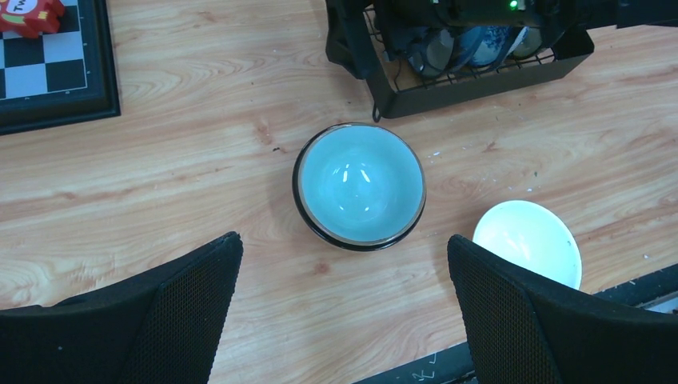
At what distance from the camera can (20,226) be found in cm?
33.8

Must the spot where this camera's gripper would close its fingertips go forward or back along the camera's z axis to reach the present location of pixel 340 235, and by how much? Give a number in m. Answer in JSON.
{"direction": "forward", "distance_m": 0.158}

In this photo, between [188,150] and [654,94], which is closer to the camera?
[188,150]

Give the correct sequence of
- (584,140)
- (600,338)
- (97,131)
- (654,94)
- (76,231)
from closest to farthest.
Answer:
(600,338) → (76,231) → (97,131) → (584,140) → (654,94)

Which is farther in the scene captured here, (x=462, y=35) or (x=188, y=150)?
(x=188, y=150)

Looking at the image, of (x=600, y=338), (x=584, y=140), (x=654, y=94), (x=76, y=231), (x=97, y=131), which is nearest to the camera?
(x=600, y=338)

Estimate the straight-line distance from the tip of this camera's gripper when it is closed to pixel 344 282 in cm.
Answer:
22.8

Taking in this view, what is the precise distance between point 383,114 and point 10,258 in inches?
15.89

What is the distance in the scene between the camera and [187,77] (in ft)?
1.35

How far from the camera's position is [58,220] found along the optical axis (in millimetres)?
344

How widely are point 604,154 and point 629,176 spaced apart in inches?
1.65

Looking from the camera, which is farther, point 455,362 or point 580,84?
point 580,84

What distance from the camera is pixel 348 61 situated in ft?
1.05

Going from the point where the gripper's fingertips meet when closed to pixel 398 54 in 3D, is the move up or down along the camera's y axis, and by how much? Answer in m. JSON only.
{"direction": "up", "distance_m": 0.132}

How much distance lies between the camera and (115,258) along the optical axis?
342mm

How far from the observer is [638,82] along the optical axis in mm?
510

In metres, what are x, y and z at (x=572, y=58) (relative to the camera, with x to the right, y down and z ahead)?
(0.276, -0.165, 0.413)

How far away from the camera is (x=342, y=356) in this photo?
1.126 feet

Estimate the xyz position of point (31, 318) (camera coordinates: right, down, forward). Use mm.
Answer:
(-47, 18, 51)

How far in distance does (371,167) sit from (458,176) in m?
0.13

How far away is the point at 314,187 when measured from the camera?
335 mm

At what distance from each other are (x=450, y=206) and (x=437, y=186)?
0.092 feet

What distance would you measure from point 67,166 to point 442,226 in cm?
41.4

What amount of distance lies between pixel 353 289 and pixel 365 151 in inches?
5.69

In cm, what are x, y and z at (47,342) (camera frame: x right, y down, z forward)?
(-4.7, 2.3, 5.4)

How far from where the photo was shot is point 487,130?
0.45 m

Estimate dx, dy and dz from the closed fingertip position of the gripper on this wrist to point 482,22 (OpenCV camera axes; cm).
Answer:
(8.7, -12.7, 6.5)
